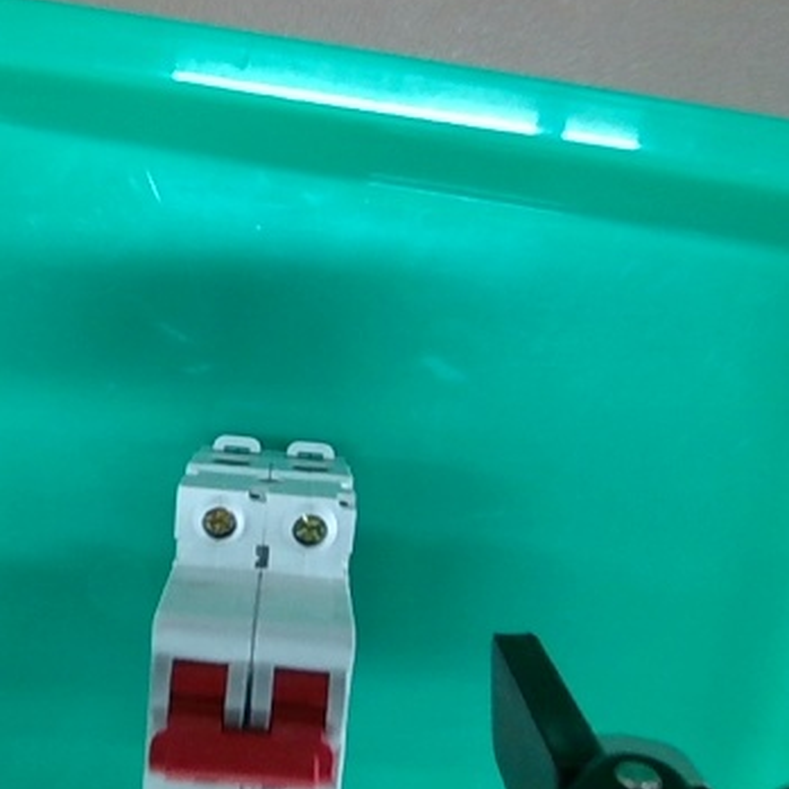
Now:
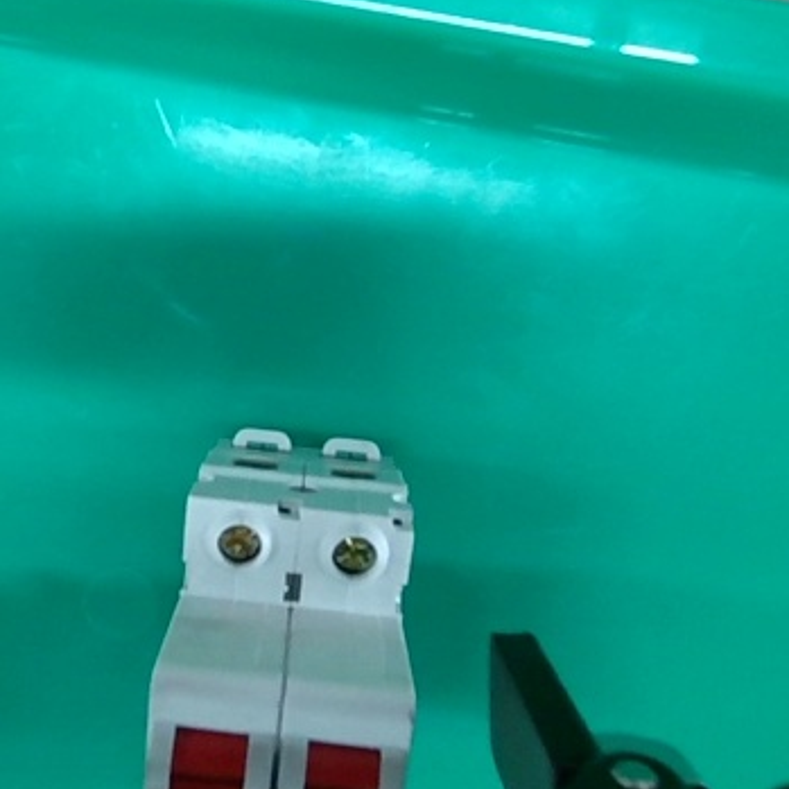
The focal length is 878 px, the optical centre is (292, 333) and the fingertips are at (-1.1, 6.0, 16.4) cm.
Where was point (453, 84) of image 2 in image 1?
[388, 156]
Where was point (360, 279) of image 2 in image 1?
[316, 310]
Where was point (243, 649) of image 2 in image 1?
[223, 601]
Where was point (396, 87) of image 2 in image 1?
[342, 157]
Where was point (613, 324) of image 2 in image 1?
[521, 344]
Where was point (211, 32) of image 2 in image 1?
[190, 118]
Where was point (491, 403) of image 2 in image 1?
[424, 410]
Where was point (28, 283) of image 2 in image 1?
[41, 316]
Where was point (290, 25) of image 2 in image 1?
[254, 114]
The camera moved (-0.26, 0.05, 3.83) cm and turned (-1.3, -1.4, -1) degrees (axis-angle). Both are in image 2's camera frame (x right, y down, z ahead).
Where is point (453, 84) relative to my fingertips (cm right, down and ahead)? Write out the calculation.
In image 1: (388, 156)
Lens distortion: small
Without the rotation = (388, 156) rotated by (1.3, 1.4, 1) degrees = (414, 137)
Parallax in y = 137 − 84 = 53 px
Pixels from centre = 137 − 333 = -196 px
Depth = (focal length × move down − pixels from centre × move ahead) / parallax = (878 × 0.05 − (-196) × 3.83) / 53 = (43.9 − (-750.68)) / 53 = 794.58 / 53 = 15.0 cm
Right of the camera = (x − centre x) × depth / focal length = (453 − 292) × 15.0 / 878 = 2.8 cm
Down from the camera = (y − centre y) × depth / focal length = (84 − 333) × 15.0 / 878 = -4.3 cm
Offset = (right, down, depth) − fingertips = (2.8, -4.3, 15.0) − (-1.1, 6.0, 16.4) = (3.9, -10.3, -1.4) cm
Is that point where the fingertips would close? no
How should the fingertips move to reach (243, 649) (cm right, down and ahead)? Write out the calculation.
In image 1: (223, 601)
Lens distortion: small
Without the rotation = (223, 601) rotated by (1.3, 1.4, 1) degrees = (240, 578)
Parallax in y = 578 − 649 = -71 px
Pixels from centre = 578 − 333 = 245 px
Depth = (focal length × move down − pixels from centre × move ahead) / parallax = (878 × 0.05 − 245 × 3.83) / (-71) = (43.9 − 938.35) / (-71) = -894.45 / (-71) = 12.6 cm
Right of the camera = (x − centre x) × depth / focal length = (243 − 292) × 12.6 / 878 = -0.7 cm
Down from the camera = (y − centre y) × depth / focal length = (649 − 333) × 12.6 / 878 = 4.5 cm
Offset = (right, down, depth) − fingertips = (-0.7, 4.5, 12.6) − (-1.1, 6.0, 16.4) = (0.4, -1.5, -3.8) cm
Is that point where the fingertips would close? no
